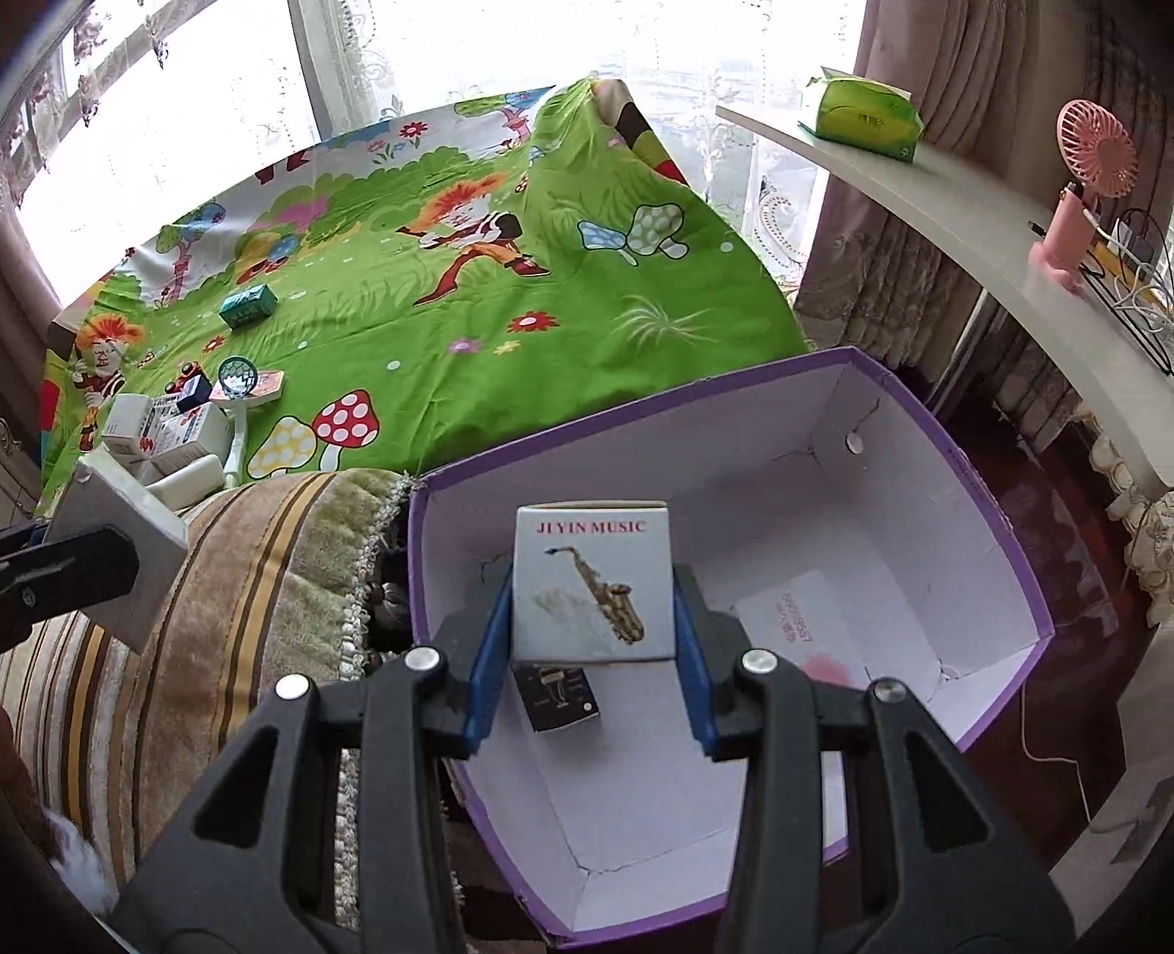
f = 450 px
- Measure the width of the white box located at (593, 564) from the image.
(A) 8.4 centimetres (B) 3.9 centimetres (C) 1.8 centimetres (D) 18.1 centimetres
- (B) 3.9 centimetres
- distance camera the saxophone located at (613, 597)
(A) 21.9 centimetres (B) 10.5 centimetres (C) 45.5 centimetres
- (B) 10.5 centimetres
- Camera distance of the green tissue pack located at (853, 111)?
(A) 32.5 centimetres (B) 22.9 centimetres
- (A) 32.5 centimetres
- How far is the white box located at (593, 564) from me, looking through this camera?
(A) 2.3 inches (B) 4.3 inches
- (B) 4.3 inches
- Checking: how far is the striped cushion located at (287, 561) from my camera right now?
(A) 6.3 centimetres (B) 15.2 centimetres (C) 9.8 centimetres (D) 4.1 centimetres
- (B) 15.2 centimetres
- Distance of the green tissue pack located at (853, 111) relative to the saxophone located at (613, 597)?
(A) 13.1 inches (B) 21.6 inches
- (B) 21.6 inches
